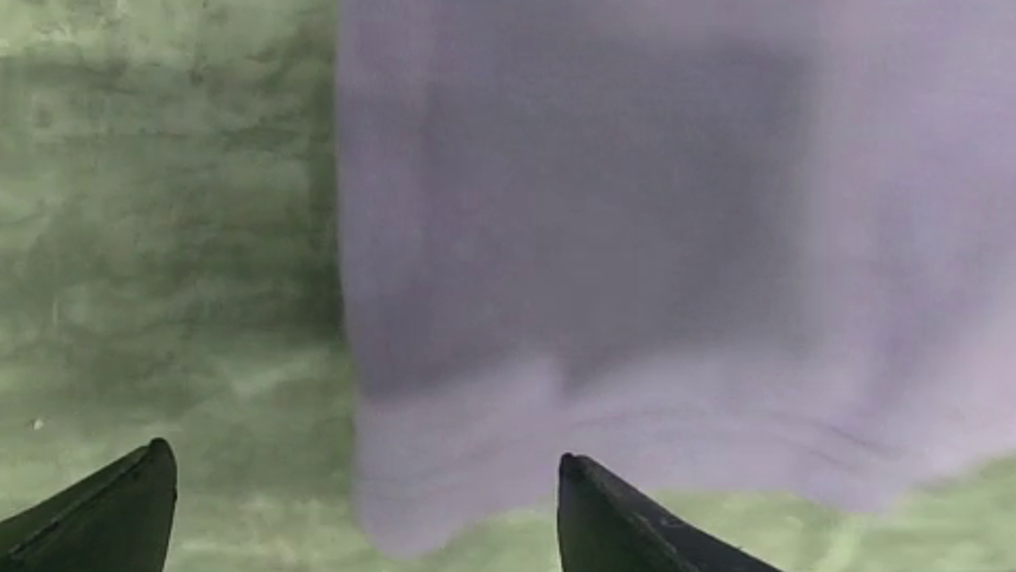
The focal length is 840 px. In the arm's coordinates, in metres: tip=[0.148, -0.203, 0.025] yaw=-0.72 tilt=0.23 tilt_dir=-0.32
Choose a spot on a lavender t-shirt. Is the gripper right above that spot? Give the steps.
Lavender t-shirt: at (709, 133)
Going straight down, the gripper lands at: (346, 389)
Error right in the picture ≈ 0.059 m
Error up in the picture ≈ 0.052 m
Picture right, in the arm's axes = (cos(yaw), sin(yaw)) = (cos(-0.72), sin(-0.72)) = (0.752, -0.659)
Picture up, in the arm's axes = (-sin(yaw), cos(yaw)) = (0.659, 0.752)
Move = error right · picture right + error up · picture up = 0.059 · (0.752, -0.659) + 0.052 · (0.659, 0.752) = (0.079, 0.000) m
Goal = tip + move = (0.148, -0.203) + (0.079, 0.000) = (0.227, -0.203) m
Distance to move = √(0.079² + 0.000²) = 0.079 m
Lined up (within 0.02 m)? 0.079 ≥ 0.02, so no
